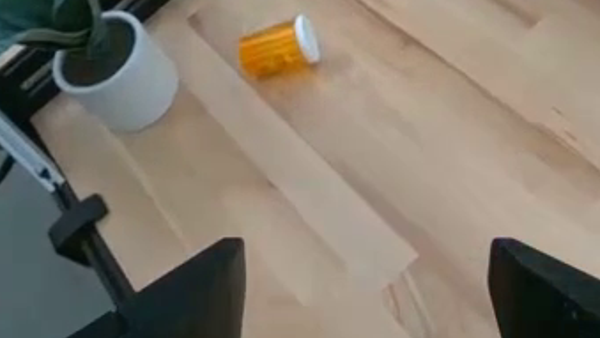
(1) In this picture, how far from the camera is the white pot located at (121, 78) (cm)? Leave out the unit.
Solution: 52.3
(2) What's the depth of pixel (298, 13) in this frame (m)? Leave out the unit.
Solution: 0.582
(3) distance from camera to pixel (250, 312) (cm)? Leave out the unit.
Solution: 45.7
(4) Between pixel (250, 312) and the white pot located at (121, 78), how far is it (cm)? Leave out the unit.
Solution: 23.9
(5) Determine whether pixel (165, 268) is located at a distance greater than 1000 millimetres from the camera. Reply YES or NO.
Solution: NO
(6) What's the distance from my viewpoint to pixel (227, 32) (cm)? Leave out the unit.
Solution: 60.0
